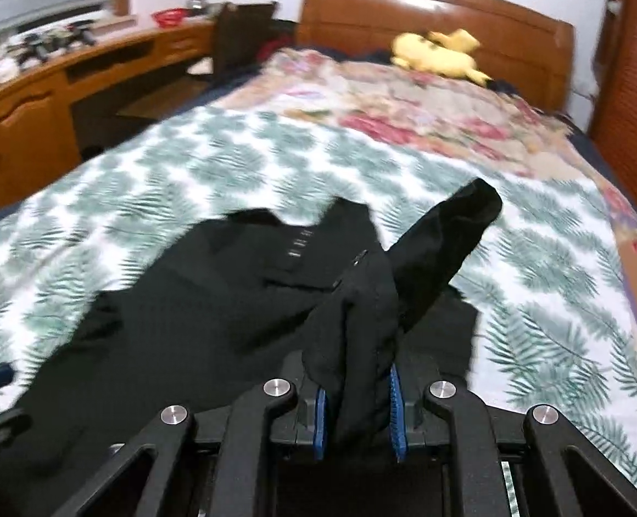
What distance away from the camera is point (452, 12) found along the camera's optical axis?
1242 mm

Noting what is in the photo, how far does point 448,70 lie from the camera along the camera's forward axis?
124.7 centimetres

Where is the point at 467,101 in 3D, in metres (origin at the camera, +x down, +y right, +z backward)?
(-0.617, 0.578, -1.133)

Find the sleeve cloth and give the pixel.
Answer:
(437, 251)

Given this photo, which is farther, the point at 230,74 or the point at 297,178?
the point at 230,74

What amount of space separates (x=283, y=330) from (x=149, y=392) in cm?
16.6

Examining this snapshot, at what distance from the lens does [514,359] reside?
0.346 metres

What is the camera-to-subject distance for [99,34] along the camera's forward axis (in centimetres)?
117.1

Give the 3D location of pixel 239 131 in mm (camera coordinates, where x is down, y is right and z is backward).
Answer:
(-310, -201, -781)

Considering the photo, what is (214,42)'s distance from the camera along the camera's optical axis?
1.075 meters

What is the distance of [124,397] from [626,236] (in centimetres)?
84.1

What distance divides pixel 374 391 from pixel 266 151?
2.273 feet

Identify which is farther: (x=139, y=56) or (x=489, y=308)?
(x=139, y=56)

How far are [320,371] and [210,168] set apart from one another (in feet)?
2.022

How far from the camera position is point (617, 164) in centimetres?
85.6

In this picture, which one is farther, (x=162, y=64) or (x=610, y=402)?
(x=162, y=64)

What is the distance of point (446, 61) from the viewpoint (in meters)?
1.244

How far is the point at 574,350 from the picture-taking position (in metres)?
0.338
